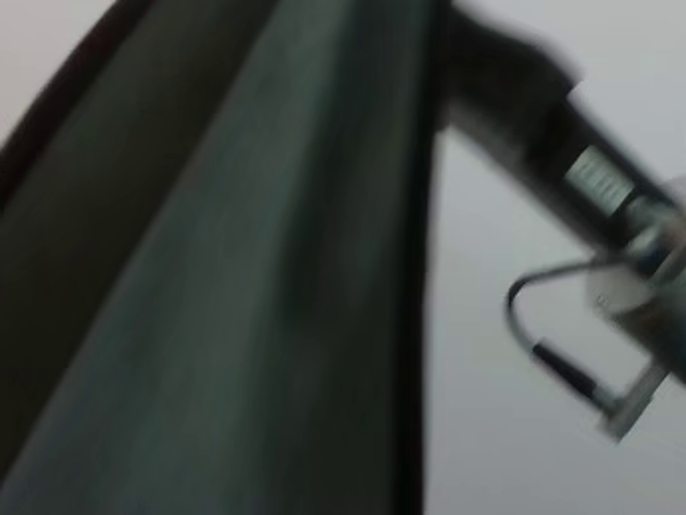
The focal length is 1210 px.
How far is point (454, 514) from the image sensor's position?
2.778 feet

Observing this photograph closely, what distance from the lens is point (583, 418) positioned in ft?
2.747

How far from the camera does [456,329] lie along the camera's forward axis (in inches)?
34.26

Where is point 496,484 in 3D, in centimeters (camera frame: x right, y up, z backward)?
(10.8, -16.0, -84.3)

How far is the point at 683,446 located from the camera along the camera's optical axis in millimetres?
819

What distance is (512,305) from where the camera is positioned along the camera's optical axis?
84.8 centimetres

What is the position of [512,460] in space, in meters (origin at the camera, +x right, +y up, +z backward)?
(0.119, -0.144, -0.843)

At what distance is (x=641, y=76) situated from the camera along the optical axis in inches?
34.13

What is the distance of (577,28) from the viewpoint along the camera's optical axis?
882mm

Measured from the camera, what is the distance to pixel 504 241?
0.873 m

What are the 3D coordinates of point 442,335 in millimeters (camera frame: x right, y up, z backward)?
(72, -56, -872)

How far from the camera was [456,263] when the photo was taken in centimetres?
87.8
